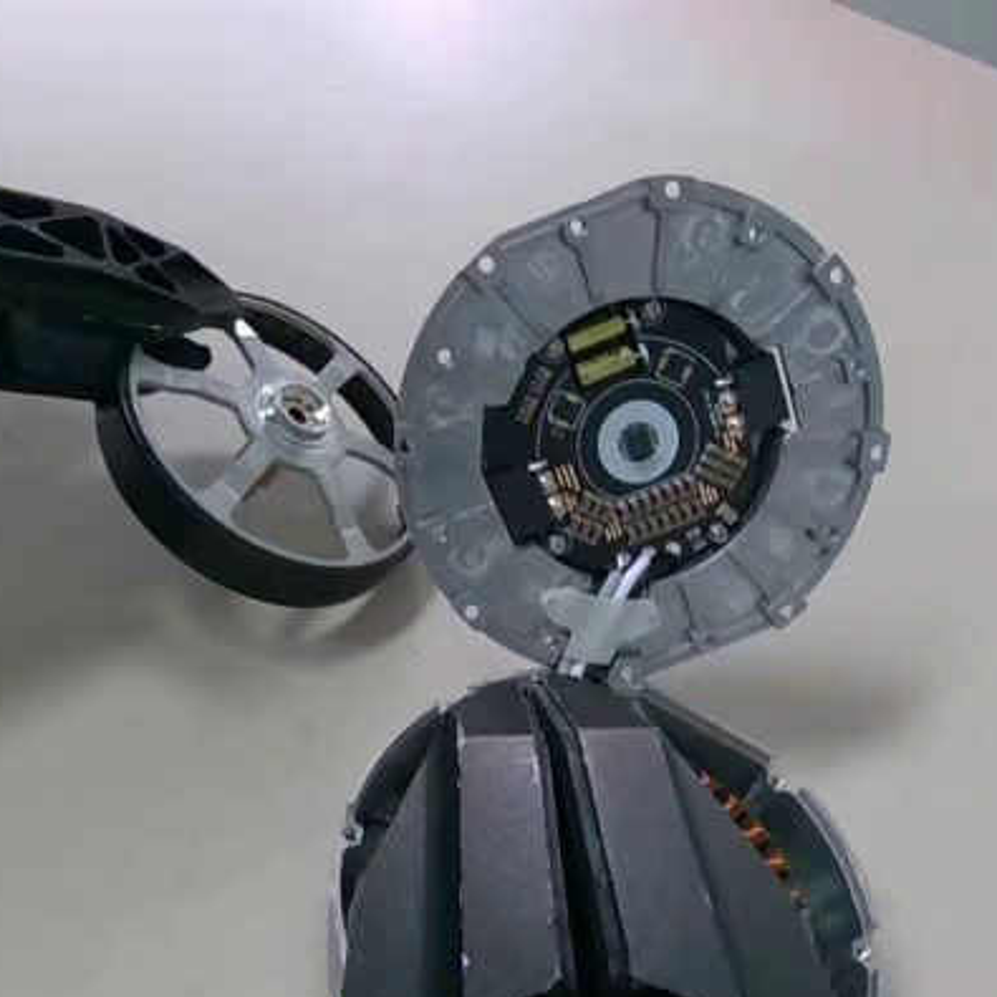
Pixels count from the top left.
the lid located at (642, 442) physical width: 9.0 cm
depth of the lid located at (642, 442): 18.4 cm
